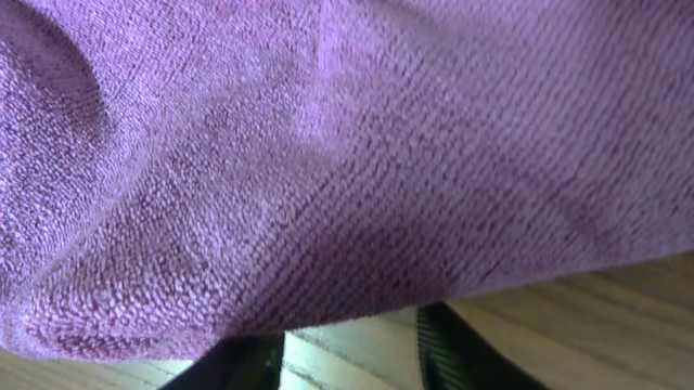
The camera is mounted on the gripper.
quick q: pixel (x=672, y=361) under 0.2 m from the cam? Answer yes or no.
=> yes
quick q: pixel (x=416, y=216) under 0.1 m from the cam? Answer yes or no.
=> yes
quick q: pixel (x=378, y=104) under 0.05 m from the cam? Answer yes or no.
=> no
quick q: pixel (x=651, y=48) under 0.1 m from the cam? Answer yes or no.
=> yes
quick q: pixel (x=306, y=26) under 0.2 m from the cam? Answer yes or no.
=> yes
quick q: pixel (x=30, y=255) under 0.06 m from the cam? Answer yes or no.
=> no
